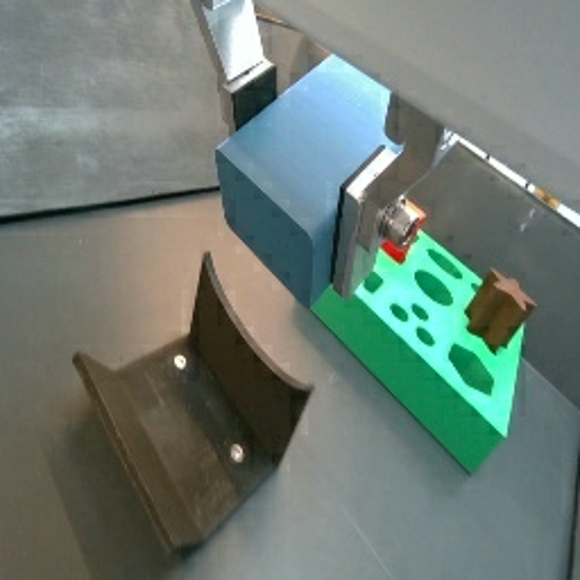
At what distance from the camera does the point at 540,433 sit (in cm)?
42.1

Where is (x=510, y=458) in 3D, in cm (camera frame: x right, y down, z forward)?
(24.5, 13.6, 37.6)

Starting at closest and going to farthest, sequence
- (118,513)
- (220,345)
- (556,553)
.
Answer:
(118,513) → (220,345) → (556,553)

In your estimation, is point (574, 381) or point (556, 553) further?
point (574, 381)

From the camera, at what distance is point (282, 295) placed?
16.15 inches

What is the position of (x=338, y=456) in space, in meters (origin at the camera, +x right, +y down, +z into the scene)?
(0.048, 0.108, 0.304)

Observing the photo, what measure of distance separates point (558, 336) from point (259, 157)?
1.780ft

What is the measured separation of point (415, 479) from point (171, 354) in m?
0.23

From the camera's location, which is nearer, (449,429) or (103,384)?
(103,384)

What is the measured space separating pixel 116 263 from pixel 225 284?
4.34 inches

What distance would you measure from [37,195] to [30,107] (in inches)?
2.65

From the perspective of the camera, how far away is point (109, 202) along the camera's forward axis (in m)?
0.40

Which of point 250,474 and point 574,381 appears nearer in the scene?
point 250,474

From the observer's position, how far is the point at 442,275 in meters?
0.47

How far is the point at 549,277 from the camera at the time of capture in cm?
49.5

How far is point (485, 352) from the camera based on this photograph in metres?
0.39

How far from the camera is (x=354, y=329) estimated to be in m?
0.38

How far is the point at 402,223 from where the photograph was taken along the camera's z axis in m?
0.11

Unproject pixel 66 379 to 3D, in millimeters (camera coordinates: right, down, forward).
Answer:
(-162, 50, 262)

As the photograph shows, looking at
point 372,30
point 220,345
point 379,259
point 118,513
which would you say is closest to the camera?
point 372,30

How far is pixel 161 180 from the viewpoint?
43.9cm

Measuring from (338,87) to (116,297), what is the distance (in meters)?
0.26

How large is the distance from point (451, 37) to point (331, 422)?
28.9cm
